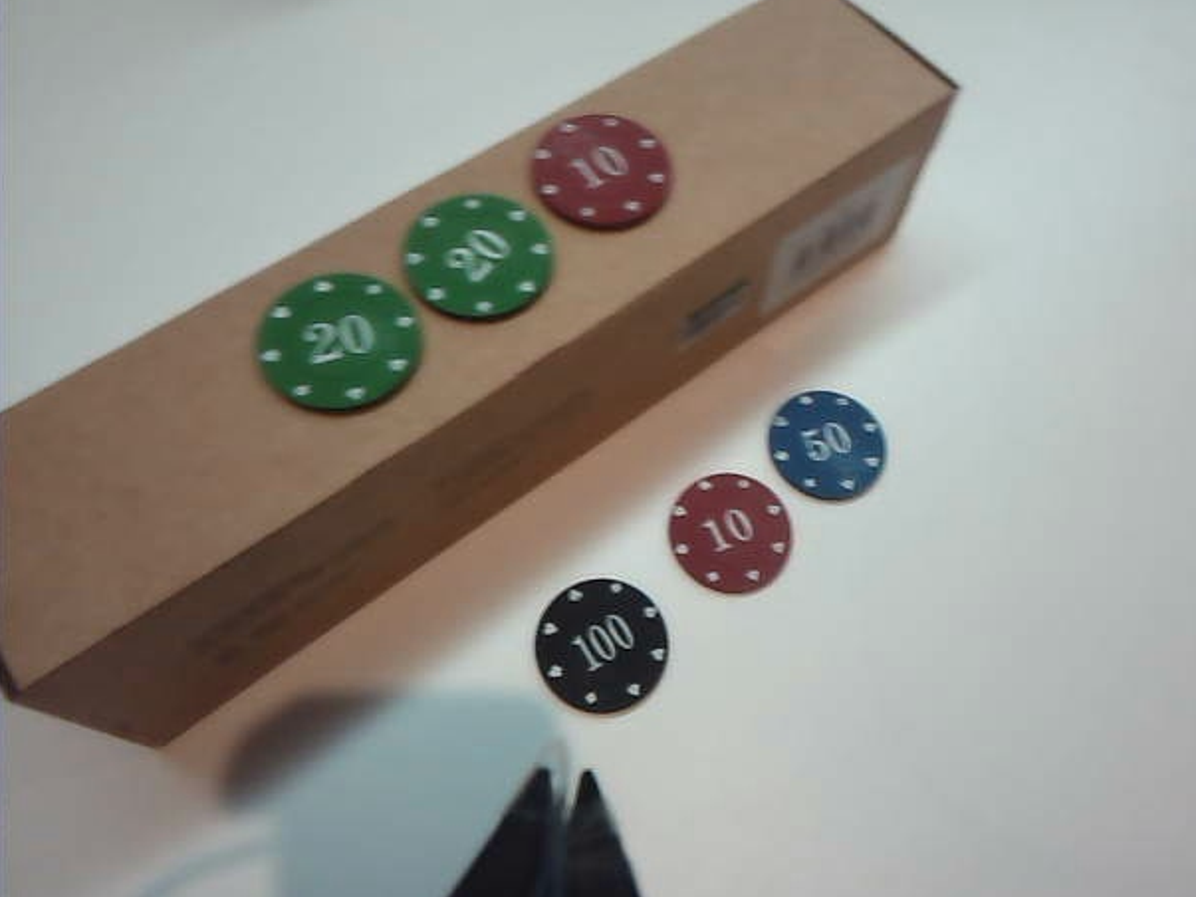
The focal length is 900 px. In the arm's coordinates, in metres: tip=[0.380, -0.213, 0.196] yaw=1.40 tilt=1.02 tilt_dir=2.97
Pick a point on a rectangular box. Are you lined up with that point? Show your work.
Rectangular box: pixel (197, 485)
Spot straight below the gripper: (598, 895)
Offset right in the picture ≈ -0.091 m
Offset up in the picture ≈ 0.077 m
Picture right, in the arm's axes = (cos(yaw), sin(yaw)) = (cos(1.40), sin(1.40)) = (0.170, 0.985)
Picture up, in the arm's axes = (-sin(yaw), cos(yaw)) = (-0.985, 0.170)
Move = offset right × picture right + offset up × picture up = -0.091 × (0.170, 0.985) + 0.077 × (-0.985, 0.170) = (-0.091, -0.077) m
Goal = tip + move = (0.380, -0.213) + (-0.091, -0.077) = (0.289, -0.290) m
Length of the move = √((-0.091)² + (-0.077)²) = 0.119 m
Lined up (within 0.02 m)? 0.119 ≥ 0.02, so no
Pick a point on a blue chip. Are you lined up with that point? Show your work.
Blue chip: pixel (828, 447)
Spot straight below the gripper: (598, 895)
Offset right in the picture ≈ 0.068 m
Offset up in the picture ≈ 0.130 m
Picture right, in the arm's axes = (cos(yaw), sin(yaw)) = (cos(1.40), sin(1.40)) = (0.170, 0.985)
Picture up, in the arm's axes = (-sin(yaw), cos(yaw)) = (-0.985, 0.170)
Move = offset right × picture right + offset up × picture up = 0.068 × (0.170, 0.985) + 0.130 × (-0.985, 0.170) = (-0.116, 0.089) m
Goal = tip + move = (0.380, -0.213) + (-0.116, 0.089) = (0.264, -0.124) m
Length of the move = √((-0.116)² + 0.089²) = 0.146 m
Lined up (within 0.02 m)? 0.146 ≥ 0.02, so no
